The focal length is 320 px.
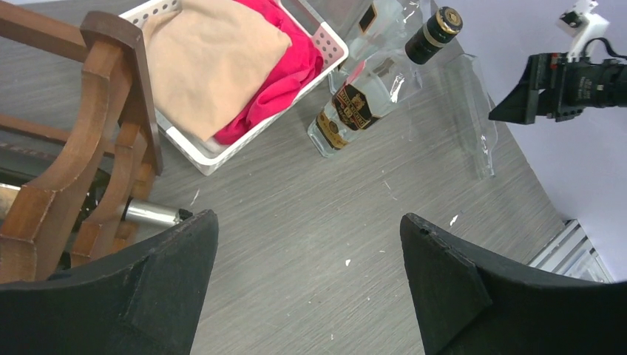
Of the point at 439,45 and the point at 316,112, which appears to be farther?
the point at 316,112

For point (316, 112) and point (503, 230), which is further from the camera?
point (503, 230)

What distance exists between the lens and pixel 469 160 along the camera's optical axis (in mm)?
644

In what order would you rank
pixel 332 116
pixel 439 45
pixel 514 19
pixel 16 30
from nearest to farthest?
pixel 16 30, pixel 439 45, pixel 332 116, pixel 514 19

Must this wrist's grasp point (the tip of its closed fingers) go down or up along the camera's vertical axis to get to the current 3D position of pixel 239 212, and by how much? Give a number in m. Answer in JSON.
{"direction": "down", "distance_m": 0.028}

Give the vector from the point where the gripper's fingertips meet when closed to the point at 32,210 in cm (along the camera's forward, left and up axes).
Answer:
(0.1, 13.1, 0.3)

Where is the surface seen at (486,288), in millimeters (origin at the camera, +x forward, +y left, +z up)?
(74, -41, -26)

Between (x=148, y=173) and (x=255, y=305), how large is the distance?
0.706 feet

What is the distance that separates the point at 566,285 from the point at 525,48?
0.771 meters

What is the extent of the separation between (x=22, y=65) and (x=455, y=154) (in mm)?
697

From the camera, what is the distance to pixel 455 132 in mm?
651

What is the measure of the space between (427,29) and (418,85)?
0.249ft

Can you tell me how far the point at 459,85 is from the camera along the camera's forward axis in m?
0.696

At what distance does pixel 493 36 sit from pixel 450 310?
30.97 inches

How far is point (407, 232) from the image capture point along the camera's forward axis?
0.136 meters

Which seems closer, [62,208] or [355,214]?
[62,208]

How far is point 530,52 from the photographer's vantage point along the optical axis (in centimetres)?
65.2

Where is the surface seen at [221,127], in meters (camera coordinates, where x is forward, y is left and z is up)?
(0.401, 0.115, 0.065)

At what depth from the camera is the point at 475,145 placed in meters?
0.643

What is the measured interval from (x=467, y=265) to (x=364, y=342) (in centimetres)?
43.5

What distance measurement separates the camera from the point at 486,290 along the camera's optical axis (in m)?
0.074

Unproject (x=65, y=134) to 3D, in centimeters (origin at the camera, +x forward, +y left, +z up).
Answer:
(35.7, 28.0, 5.1)

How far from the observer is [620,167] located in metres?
0.604

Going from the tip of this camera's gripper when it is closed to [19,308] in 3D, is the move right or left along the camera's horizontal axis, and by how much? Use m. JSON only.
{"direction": "left", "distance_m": 0.044}

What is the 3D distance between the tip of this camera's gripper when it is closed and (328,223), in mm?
348

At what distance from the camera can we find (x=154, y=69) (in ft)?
1.253

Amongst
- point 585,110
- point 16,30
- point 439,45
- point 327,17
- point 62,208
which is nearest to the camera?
point 62,208
